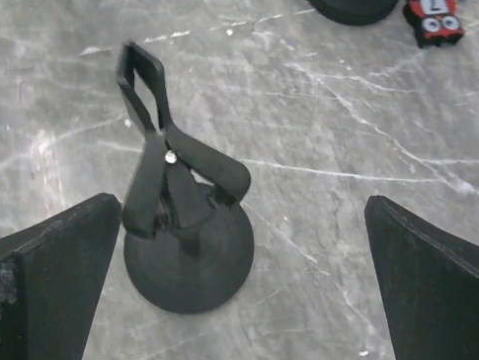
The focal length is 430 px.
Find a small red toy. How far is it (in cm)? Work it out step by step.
Location: (430, 11)
Edge pixels: (409, 22), (455, 9)
Span in pixels = sqrt((455 - 409)^2 + (22 - 9)^2) = 48 px
Real span: about 5.3 cm
Distance = focal length * real span / span in pixels = 430 * 5.3 / 48 = 47.5 cm
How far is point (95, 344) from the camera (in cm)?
33.7
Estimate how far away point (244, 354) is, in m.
0.346
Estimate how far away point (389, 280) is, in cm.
12.4
